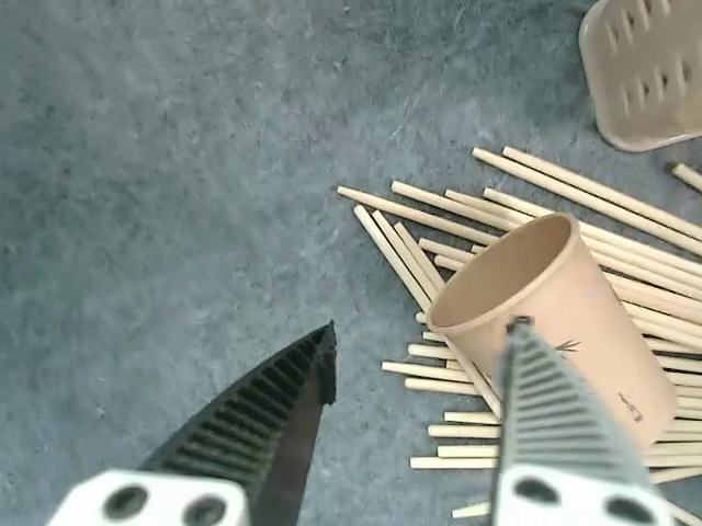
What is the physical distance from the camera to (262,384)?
0.110 m

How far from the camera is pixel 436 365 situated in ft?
0.860

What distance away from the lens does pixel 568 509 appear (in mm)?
70

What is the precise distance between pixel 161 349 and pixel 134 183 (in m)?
0.096

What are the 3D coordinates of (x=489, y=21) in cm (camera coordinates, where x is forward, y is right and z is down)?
(23.9, 6.6, -11.6)

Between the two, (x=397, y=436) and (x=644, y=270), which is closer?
(x=644, y=270)

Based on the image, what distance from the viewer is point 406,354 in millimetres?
265

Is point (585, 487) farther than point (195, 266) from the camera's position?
No

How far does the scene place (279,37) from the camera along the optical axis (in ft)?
0.840

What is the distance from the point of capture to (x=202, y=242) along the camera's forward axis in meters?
0.276

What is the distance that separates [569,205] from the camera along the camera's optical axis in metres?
0.243

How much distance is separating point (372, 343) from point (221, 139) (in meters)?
0.137

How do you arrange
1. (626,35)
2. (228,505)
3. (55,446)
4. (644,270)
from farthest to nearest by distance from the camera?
1. (55,446)
2. (644,270)
3. (626,35)
4. (228,505)

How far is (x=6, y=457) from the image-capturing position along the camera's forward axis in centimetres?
31.7

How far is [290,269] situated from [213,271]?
45mm

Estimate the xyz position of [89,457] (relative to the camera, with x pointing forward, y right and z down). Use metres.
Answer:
(0.306, -0.162, 0.120)

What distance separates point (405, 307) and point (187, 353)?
0.129 m

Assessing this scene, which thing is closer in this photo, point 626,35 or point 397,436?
point 626,35

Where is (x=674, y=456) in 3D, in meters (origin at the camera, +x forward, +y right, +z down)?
(0.244, 0.159, 0.096)

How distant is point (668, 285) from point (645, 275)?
1.1 cm

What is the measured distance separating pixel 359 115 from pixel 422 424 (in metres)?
0.168

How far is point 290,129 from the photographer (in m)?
0.260

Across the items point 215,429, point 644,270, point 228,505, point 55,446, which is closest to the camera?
point 228,505
